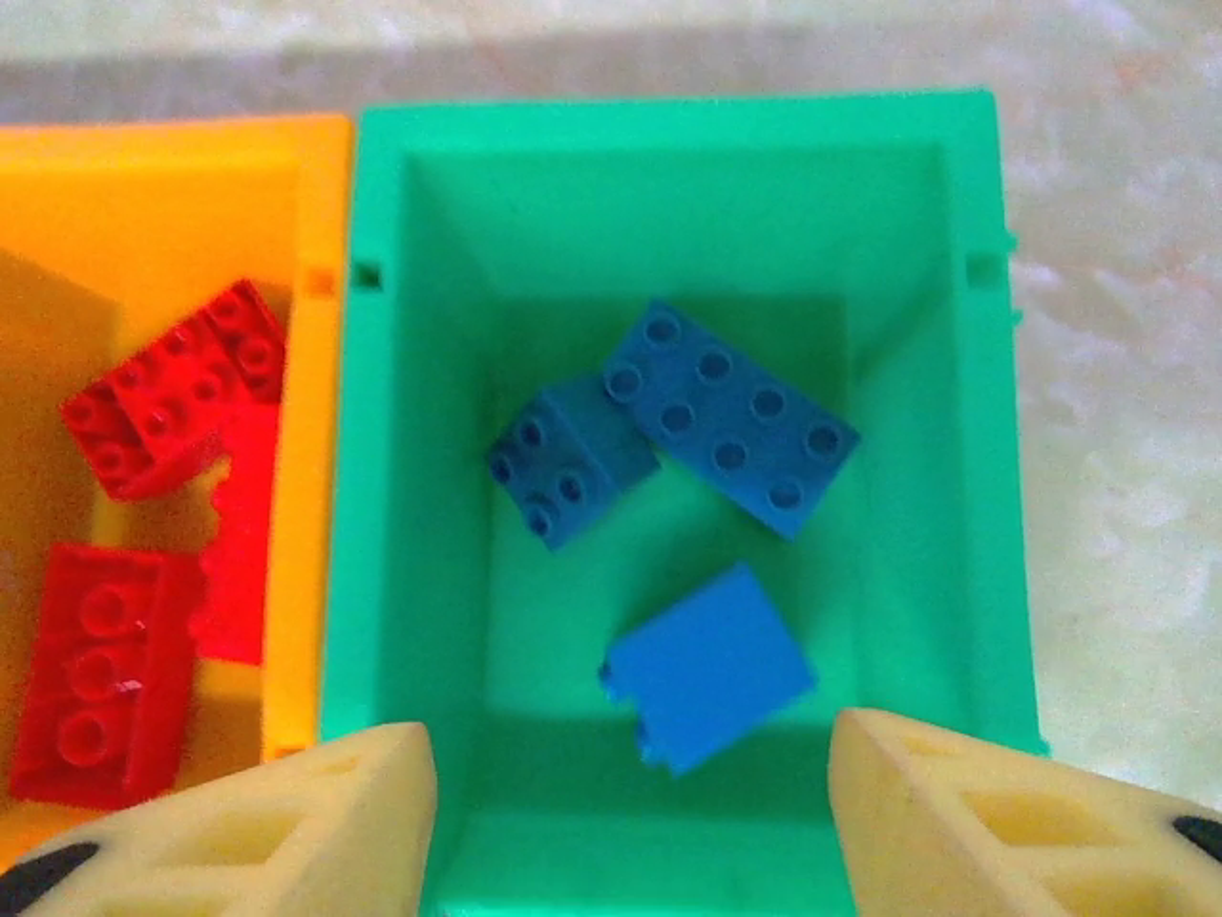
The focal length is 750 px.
Is the blue lego small enough across to fit a 20 mm opening? -> no
Range to the orange bin located at (172, 191)? Measure in mm. Use a full sentence. -> Measured from the camera, the orange bin located at (172, 191) is 157 mm away.
I'd like to know the distance between the green bin located at (669, 153) and the orange bin located at (172, 191). Measure in mm. Use a full sentence. -> The direct distance between the green bin located at (669, 153) and the orange bin located at (172, 191) works out to 106 mm.
